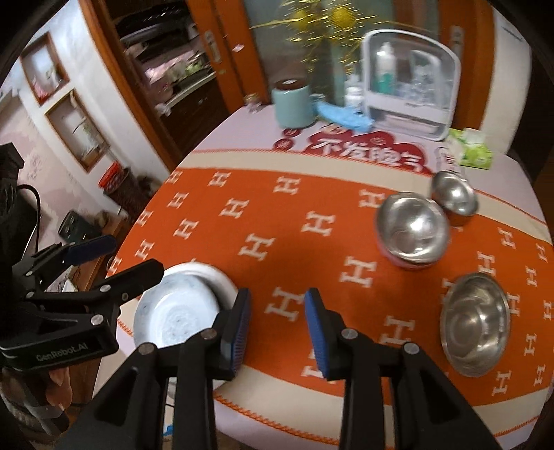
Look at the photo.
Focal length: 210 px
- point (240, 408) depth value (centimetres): 22.5
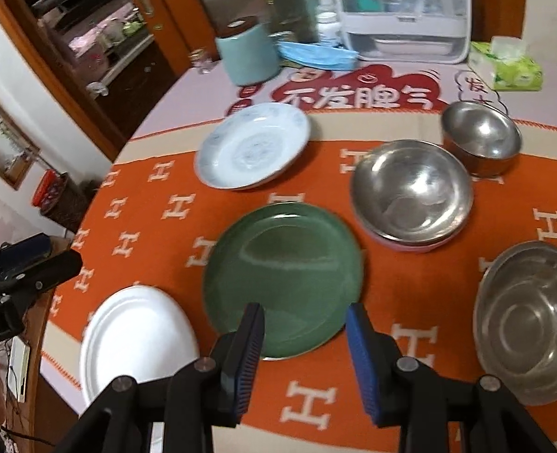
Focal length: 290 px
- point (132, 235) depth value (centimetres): 42.6
